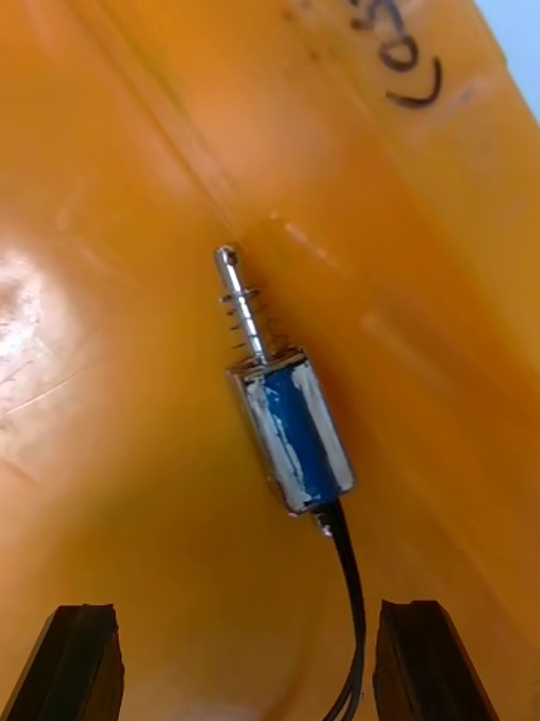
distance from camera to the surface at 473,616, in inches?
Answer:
5.5 in.
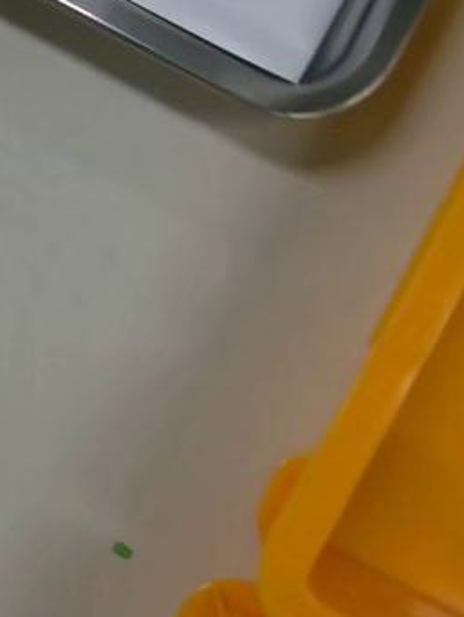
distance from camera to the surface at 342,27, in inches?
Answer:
11.2 in.
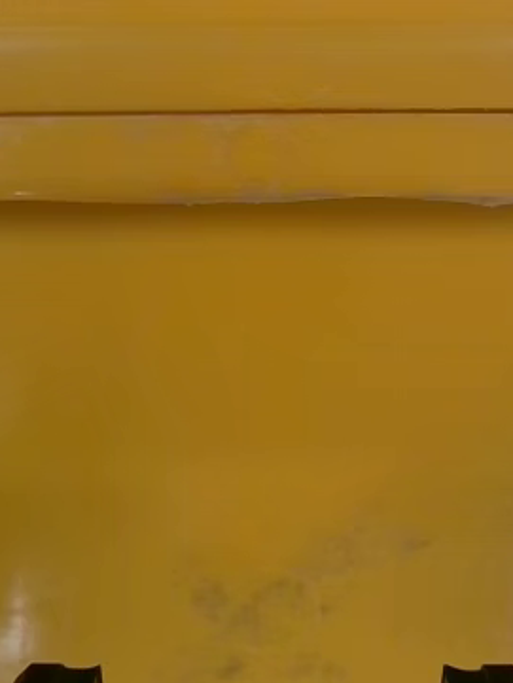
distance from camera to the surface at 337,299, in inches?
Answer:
8.2 in.
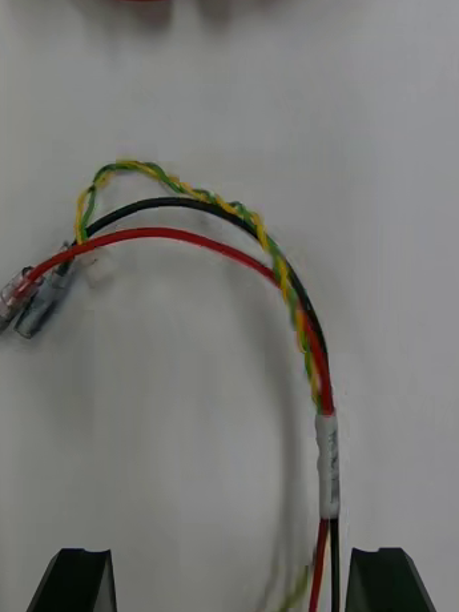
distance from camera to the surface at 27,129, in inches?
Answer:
4.3 in.
